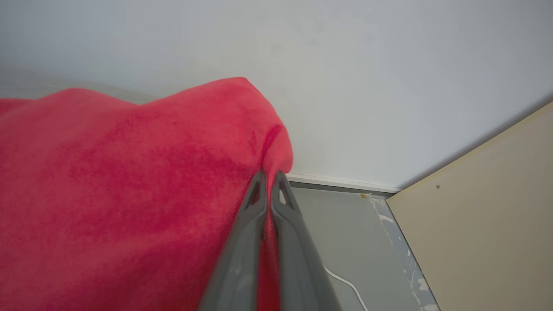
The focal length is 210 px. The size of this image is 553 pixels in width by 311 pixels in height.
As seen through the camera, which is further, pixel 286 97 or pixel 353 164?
pixel 353 164

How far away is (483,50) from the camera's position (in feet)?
1.31

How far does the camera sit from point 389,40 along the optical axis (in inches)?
13.73

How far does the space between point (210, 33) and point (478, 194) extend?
2.809 ft

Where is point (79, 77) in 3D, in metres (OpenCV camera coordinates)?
(-0.284, -0.133, 0.291)

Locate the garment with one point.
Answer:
(129, 194)

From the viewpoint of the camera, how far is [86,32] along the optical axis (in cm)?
25.3

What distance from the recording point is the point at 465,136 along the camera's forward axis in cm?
64.0

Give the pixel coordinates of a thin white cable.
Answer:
(346, 282)

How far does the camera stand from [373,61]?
37.4 centimetres

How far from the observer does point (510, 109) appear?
1.898 ft

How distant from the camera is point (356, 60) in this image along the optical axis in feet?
1.19

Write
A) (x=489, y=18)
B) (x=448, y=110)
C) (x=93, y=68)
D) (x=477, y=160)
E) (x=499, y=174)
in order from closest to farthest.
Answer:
1. (x=93, y=68)
2. (x=489, y=18)
3. (x=448, y=110)
4. (x=499, y=174)
5. (x=477, y=160)

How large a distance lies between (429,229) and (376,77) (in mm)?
635

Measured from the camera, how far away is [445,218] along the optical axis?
28.12 inches

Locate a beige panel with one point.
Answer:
(488,215)

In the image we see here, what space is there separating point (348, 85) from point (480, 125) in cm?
52.0

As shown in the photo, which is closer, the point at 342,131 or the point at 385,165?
the point at 342,131

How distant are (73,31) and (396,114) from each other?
1.944 feet

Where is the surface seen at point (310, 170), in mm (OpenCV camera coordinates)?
(98, 0, 612)
